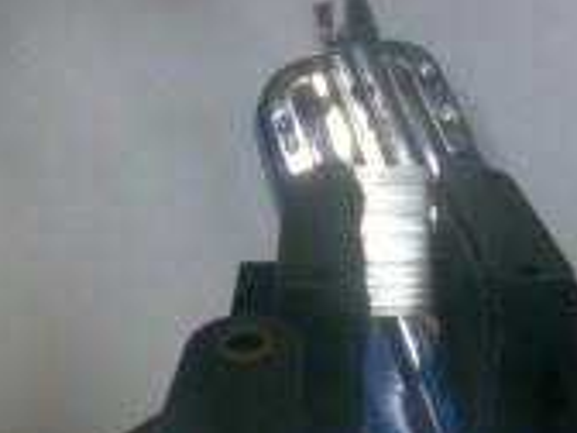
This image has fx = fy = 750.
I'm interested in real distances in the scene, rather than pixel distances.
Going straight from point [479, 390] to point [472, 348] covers 0.4 centimeters.
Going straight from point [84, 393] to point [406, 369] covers 8.1 centimeters.
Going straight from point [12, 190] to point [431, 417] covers 14.1 centimeters.
